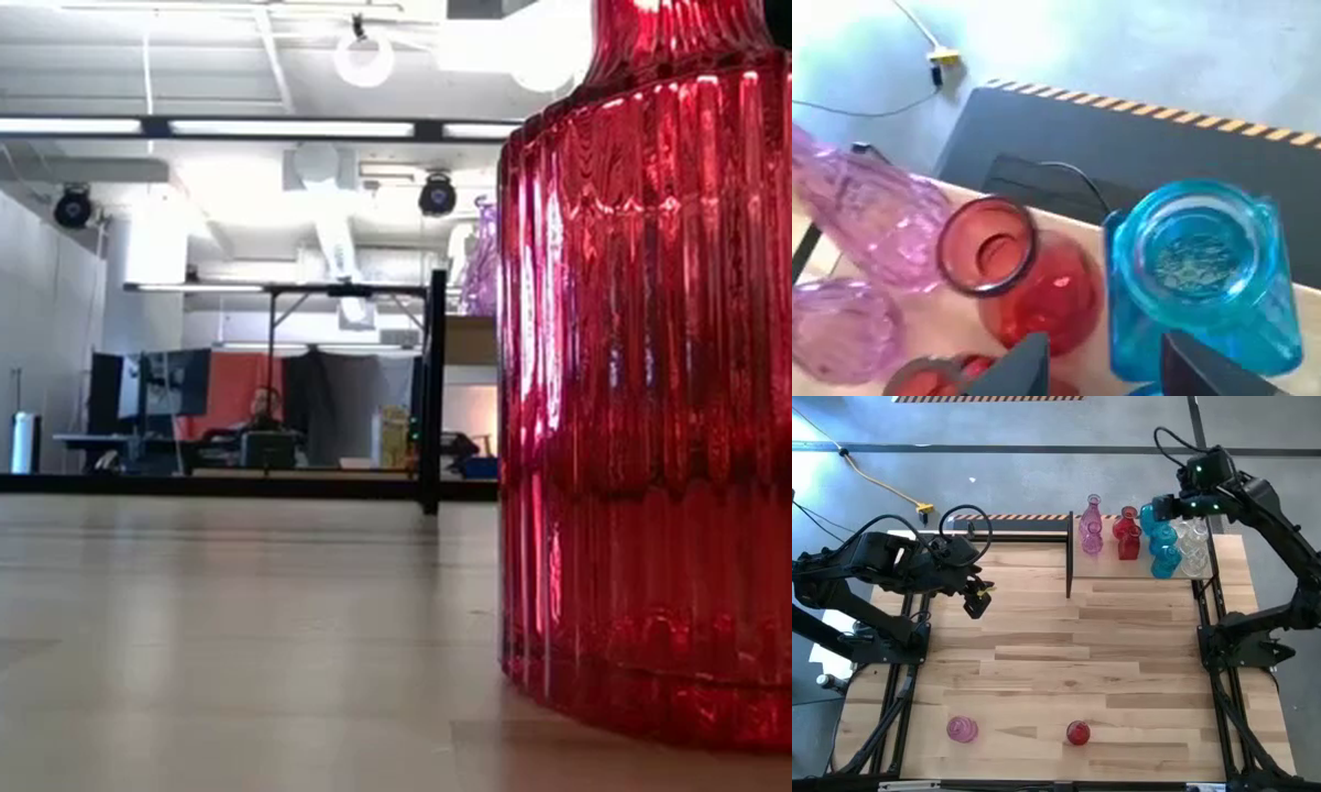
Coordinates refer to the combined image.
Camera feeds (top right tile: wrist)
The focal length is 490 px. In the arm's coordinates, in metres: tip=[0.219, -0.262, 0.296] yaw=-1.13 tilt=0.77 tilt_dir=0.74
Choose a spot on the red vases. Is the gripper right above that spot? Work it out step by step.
Red vases: at (1020, 275)
Spot straight below the gripper: (1147, 390)
Gap right in the picture ≈ -0.043 m
Gap up in the picture ≈ 0.042 m
Picture right, in the arm's axes = (cos(yaw), sin(yaw)) = (cos(-1.13), sin(-1.13)) = (0.427, -0.904)
Picture up, in the arm's axes = (-sin(yaw), cos(yaw)) = (0.904, 0.427)
Move = gap right * picture right + gap up * picture up = -0.043 * (0.427, -0.904) + 0.042 * (0.904, 0.427) = (0.020, 0.057) m
Target = tip + move = (0.219, -0.262) + (0.020, 0.057) = (0.239, -0.205) m
Distance to move = sqrt(0.020^2 + 0.057^2) = 0.060 m
Lined up (within 0.02 m)? 0.060 >= 0.02, so no
